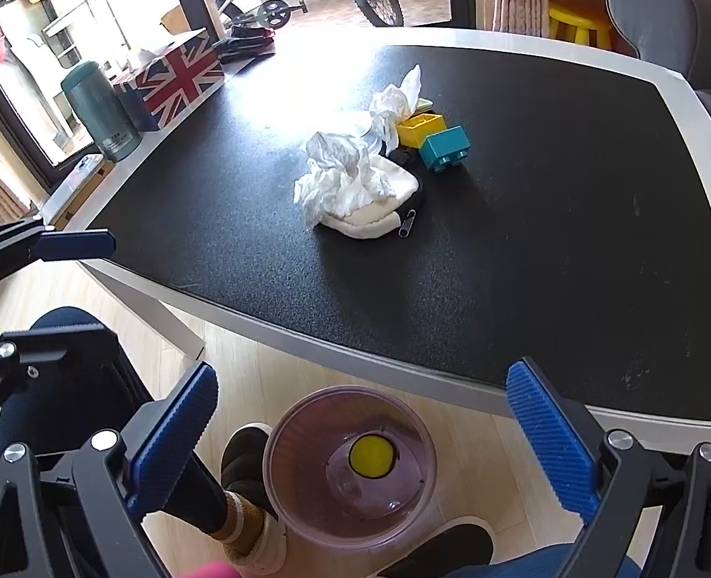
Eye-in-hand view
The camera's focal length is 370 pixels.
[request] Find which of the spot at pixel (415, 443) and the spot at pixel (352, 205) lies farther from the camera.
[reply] the spot at pixel (415, 443)
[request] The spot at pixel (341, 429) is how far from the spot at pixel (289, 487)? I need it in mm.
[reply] approximately 150mm
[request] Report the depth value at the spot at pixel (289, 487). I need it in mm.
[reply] approximately 441mm
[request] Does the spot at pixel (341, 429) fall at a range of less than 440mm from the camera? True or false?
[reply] false
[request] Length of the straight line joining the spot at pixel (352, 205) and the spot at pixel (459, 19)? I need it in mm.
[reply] approximately 1556mm
